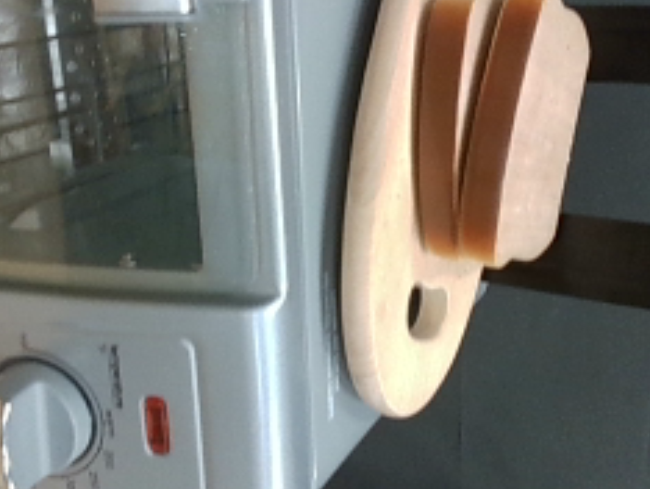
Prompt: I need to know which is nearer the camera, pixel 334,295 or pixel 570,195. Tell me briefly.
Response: Of pixel 570,195 and pixel 334,295, the one nearer the lens is pixel 334,295.

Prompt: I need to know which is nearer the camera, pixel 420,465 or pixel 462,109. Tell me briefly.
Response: Of pixel 462,109 and pixel 420,465, the one nearer the lens is pixel 462,109.

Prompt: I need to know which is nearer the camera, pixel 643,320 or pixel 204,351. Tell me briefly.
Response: Of pixel 204,351 and pixel 643,320, the one nearer the lens is pixel 204,351.

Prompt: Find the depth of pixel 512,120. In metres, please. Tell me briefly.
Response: Pixel 512,120 sits 0.243 metres from the camera.

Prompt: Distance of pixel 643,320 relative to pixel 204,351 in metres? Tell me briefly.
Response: The distance separating pixel 204,351 and pixel 643,320 is roughly 0.349 metres.

